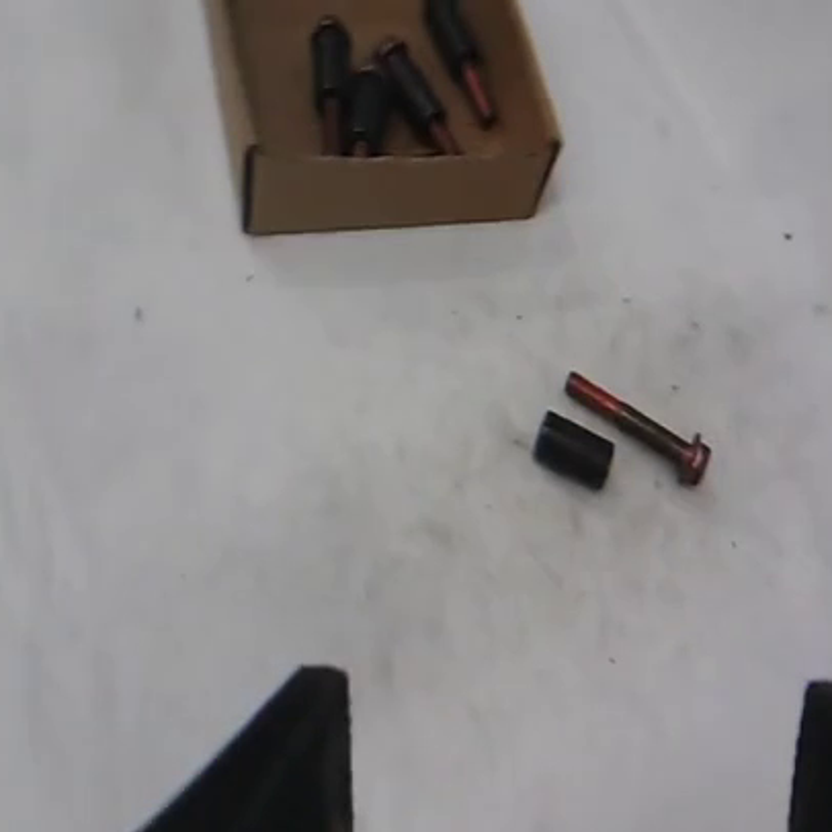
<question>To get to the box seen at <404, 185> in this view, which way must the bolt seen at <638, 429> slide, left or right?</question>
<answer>left</answer>
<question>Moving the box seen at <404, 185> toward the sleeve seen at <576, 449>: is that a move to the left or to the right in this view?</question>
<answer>right</answer>
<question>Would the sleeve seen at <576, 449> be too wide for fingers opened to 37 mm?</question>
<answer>no</answer>
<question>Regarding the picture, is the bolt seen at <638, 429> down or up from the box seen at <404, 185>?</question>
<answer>down</answer>
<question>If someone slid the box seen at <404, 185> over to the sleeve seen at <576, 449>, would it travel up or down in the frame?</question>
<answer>down</answer>
